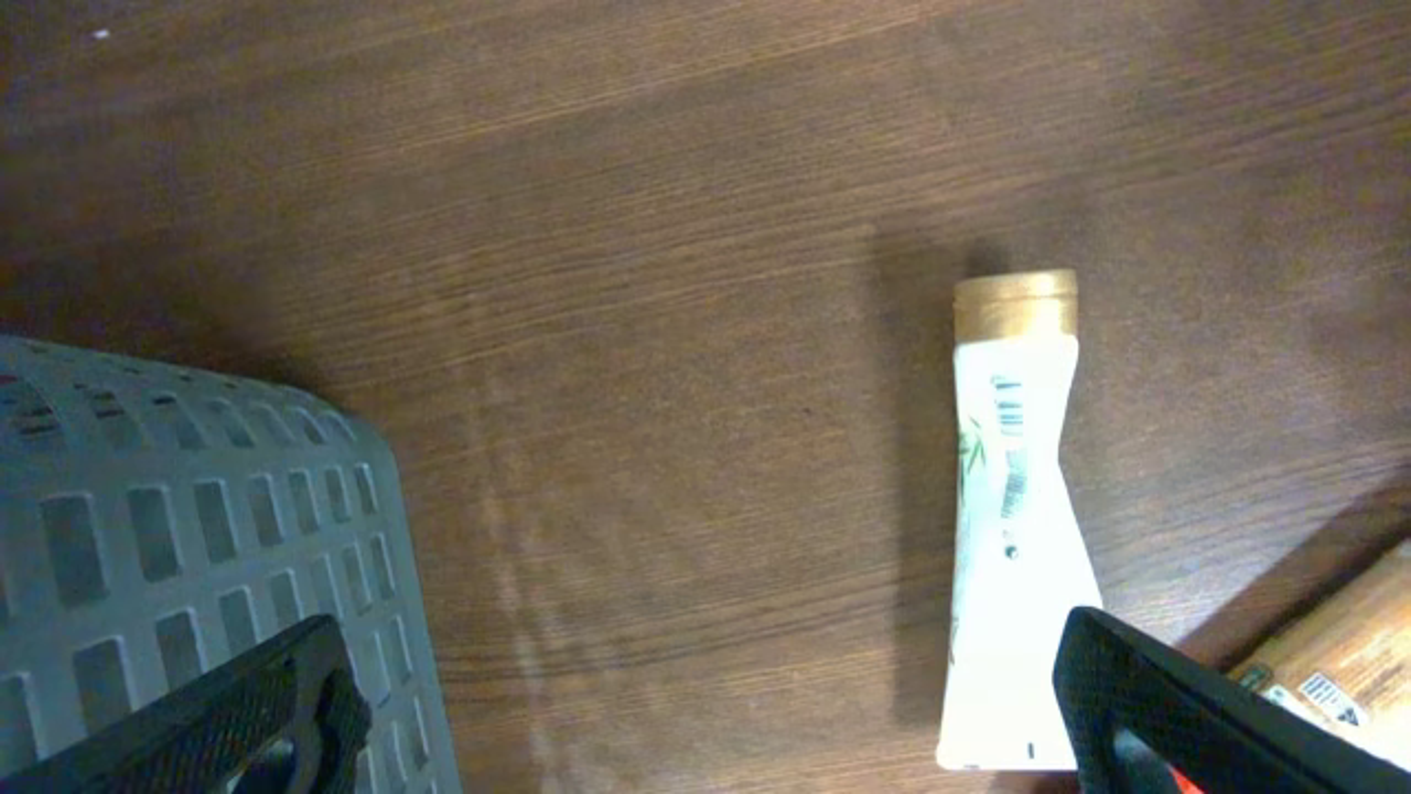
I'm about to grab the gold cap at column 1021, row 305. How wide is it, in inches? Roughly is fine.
I'd put it at 1 in.
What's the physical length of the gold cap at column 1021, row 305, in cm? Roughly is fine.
Roughly 5 cm.
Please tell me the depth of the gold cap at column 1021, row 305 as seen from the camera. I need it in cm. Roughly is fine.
29 cm.
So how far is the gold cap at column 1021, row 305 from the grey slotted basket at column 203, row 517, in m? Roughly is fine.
About 0.30 m apart.
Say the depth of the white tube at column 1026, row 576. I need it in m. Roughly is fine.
Around 0.30 m.
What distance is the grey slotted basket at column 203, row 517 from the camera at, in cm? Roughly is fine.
Depth: 21 cm.
